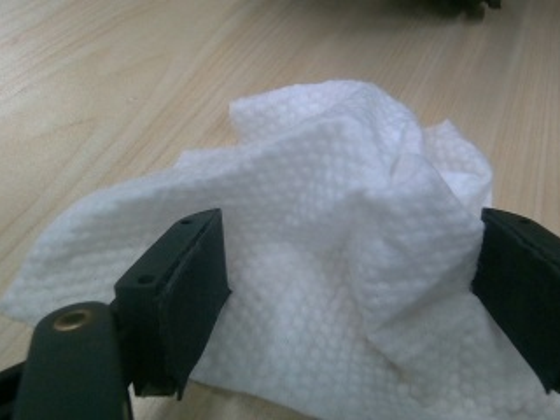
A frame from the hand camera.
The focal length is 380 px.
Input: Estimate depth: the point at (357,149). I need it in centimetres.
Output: 8.7 centimeters
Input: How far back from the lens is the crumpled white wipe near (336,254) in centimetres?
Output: 9.1 centimeters
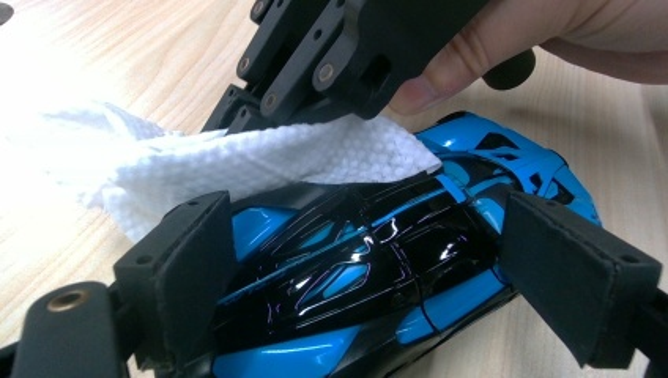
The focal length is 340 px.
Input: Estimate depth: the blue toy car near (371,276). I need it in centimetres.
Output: 9.1 centimeters
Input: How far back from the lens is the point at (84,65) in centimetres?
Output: 19.7 centimeters
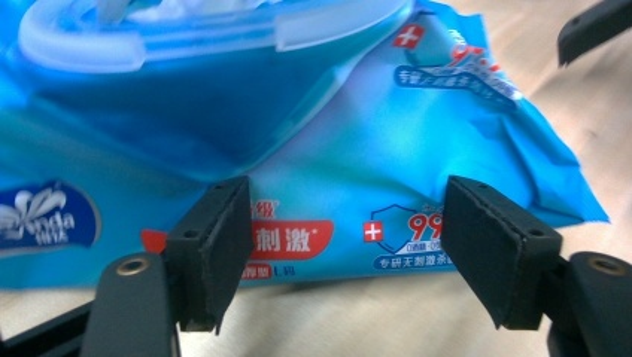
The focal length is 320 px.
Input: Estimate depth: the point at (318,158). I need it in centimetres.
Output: 9.8 centimeters
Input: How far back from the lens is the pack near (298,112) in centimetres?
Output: 9.3 centimeters
